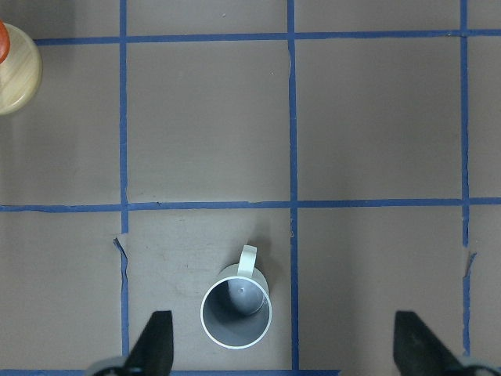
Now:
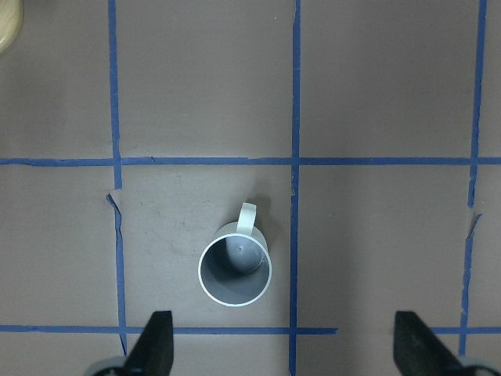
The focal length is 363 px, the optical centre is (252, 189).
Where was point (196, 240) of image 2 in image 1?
[199, 282]
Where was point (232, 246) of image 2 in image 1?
[234, 288]
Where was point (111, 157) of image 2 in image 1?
[119, 202]
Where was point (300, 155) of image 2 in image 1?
[299, 198]
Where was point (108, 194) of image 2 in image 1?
[115, 238]
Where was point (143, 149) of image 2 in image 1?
[149, 194]
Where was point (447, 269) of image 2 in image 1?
[446, 309]
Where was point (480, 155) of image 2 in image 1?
[471, 196]
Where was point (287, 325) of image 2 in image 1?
[289, 367]
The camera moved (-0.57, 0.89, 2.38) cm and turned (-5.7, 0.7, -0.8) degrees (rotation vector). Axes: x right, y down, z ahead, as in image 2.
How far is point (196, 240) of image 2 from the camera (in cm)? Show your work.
Same point in image 1: (199, 282)
Lens distortion: small
Corrected for the turn = (199, 282) rotated by (5.7, -0.7, 0.8) degrees = (195, 244)
Disparity in y = 244 - 240 = 4 px, too small to triangulate
Depth by eye ≈ 50.3 cm
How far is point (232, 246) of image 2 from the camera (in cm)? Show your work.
Same point in image 1: (234, 288)
Lens distortion: small
Corrected for the turn = (234, 288) rotated by (5.7, -0.7, 0.8) degrees = (229, 250)
Disparity in y = 250 - 246 = 4 px, too small to triangulate
Depth by eye ≈ 50.3 cm
